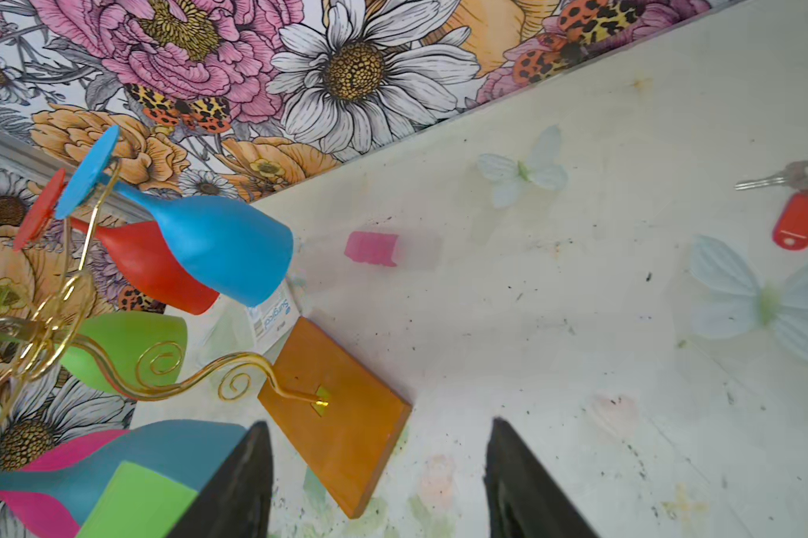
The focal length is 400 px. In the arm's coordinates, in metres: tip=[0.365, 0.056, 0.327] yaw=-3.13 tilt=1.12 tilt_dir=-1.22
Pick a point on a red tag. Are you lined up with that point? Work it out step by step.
Red tag: at (797, 216)
Going straight down, the gripper lands at: (606, 462)
Offset right in the picture ≈ 0.178 m
Offset up in the picture ≈ 0.156 m
Picture right, in the arm's axes = (cos(yaw), sin(yaw)) = (cos(-3.13), sin(-3.13)) = (-1.000, -0.012)
Picture up, in the arm's axes = (-sin(yaw), cos(yaw)) = (0.012, -1.000)
Move = offset right × picture right + offset up × picture up = 0.178 × (-1.000, -0.012) + 0.156 × (0.012, -1.000) = (-0.176, -0.158) m
New position = tip + move = (0.365, 0.056) + (-0.176, -0.158) = (0.189, -0.102) m
Distance to move = √((-0.176)² + (-0.158)²) = 0.237 m
Lined up (within 0.02 m)? 0.237 ≥ 0.02, so no
